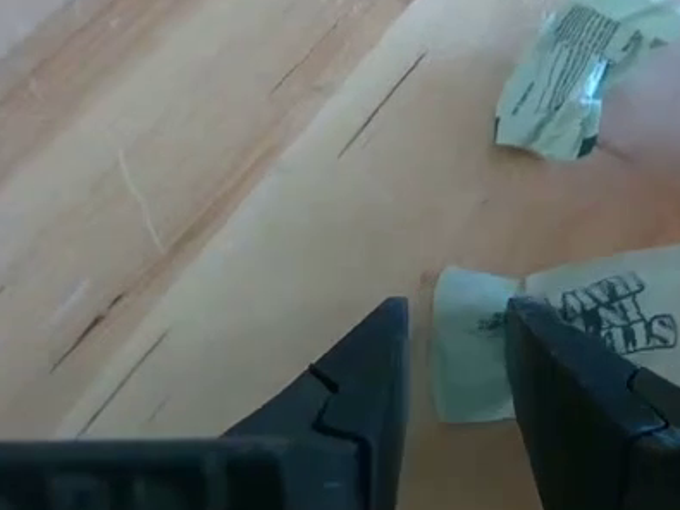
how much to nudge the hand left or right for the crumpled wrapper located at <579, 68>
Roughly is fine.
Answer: Close to 3cm right.
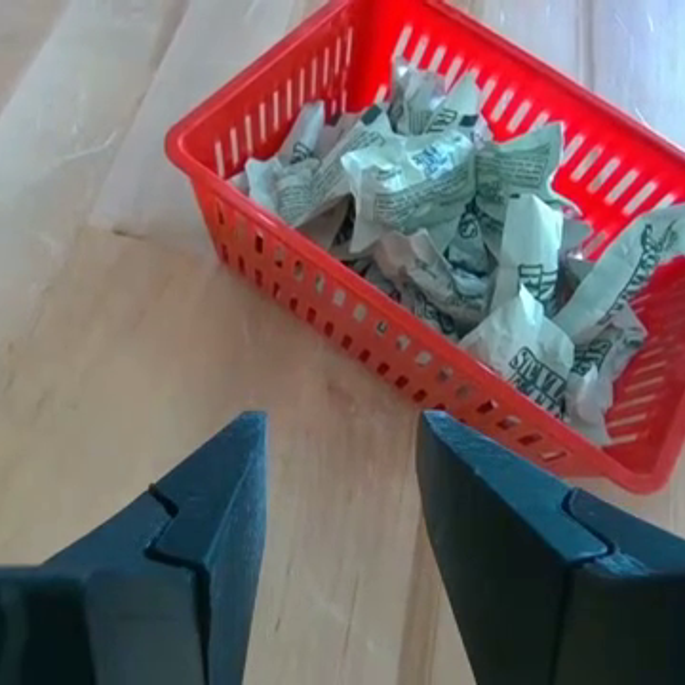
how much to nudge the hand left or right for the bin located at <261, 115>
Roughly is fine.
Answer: Close to 2cm left.
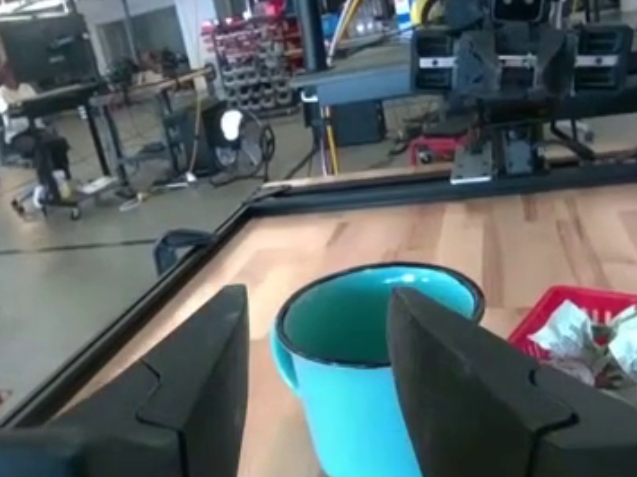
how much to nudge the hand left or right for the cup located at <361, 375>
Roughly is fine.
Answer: Close to 3cm right.
